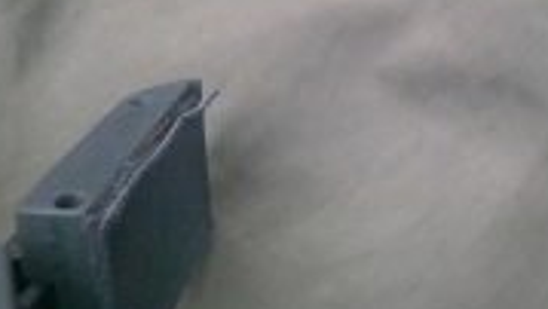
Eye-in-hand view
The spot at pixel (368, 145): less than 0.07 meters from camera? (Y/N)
N

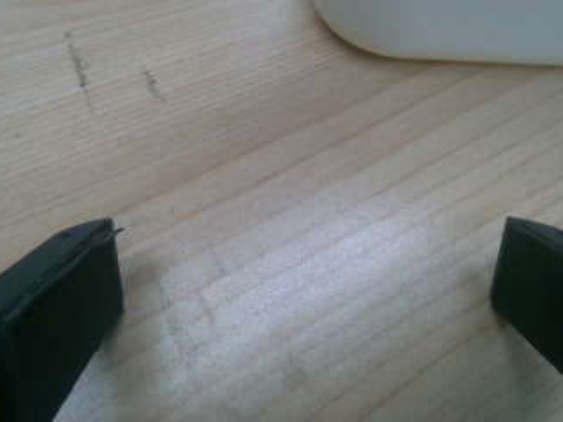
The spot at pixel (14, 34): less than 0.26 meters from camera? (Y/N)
Y

